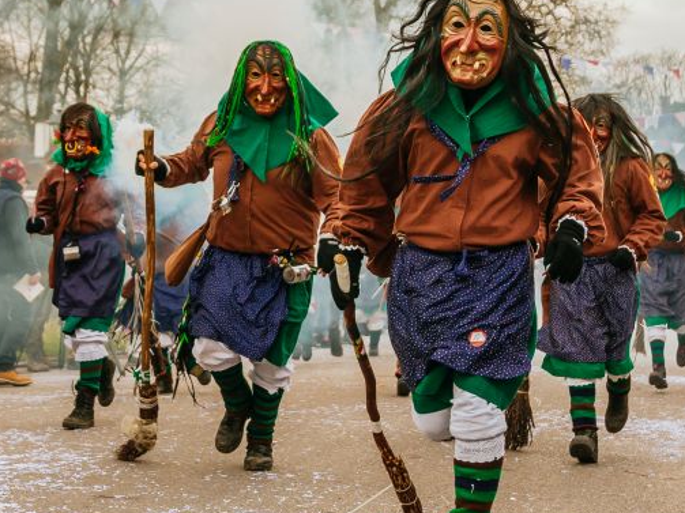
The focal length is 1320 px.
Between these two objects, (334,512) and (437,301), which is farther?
(334,512)

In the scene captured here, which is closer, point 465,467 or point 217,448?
point 465,467

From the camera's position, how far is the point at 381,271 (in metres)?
5.17

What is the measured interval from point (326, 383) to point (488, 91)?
6463mm

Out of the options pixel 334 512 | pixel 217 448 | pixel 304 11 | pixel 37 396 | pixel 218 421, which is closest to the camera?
pixel 334 512

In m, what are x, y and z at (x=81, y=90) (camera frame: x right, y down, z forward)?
(-4.80, -3.07, 24.70)

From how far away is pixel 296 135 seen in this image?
22.1ft

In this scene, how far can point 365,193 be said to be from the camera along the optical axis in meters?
4.96

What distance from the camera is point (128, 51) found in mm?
24223

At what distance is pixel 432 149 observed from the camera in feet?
15.6

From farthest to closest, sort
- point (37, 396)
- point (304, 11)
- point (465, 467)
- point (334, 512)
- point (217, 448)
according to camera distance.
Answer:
point (304, 11), point (37, 396), point (217, 448), point (334, 512), point (465, 467)

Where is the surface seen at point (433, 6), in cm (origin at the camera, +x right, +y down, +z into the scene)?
(34, -95, 496)

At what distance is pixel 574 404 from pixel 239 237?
2.04 meters

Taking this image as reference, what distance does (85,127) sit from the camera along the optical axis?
8.39 meters

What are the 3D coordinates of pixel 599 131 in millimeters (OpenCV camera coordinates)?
(1546, -752, 7819)

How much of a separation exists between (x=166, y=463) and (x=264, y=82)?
6.47ft

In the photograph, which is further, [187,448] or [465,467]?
[187,448]

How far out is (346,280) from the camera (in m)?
4.82

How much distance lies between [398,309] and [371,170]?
531 mm

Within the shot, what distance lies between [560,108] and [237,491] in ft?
7.52

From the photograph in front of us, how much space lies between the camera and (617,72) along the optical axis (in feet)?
82.6

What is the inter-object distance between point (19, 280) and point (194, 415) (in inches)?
153

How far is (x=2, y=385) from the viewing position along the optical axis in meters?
11.1
